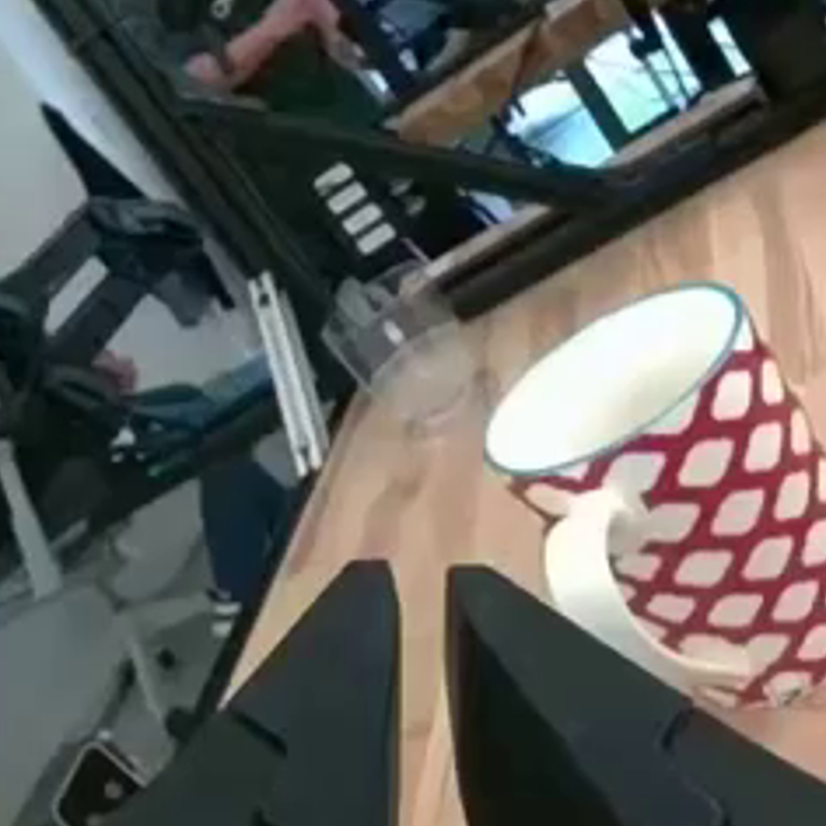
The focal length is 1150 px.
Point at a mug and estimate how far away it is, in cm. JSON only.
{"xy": [649, 442], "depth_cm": 28.8}
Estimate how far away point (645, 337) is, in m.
0.346
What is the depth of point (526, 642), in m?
0.088
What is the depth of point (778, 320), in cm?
52.1
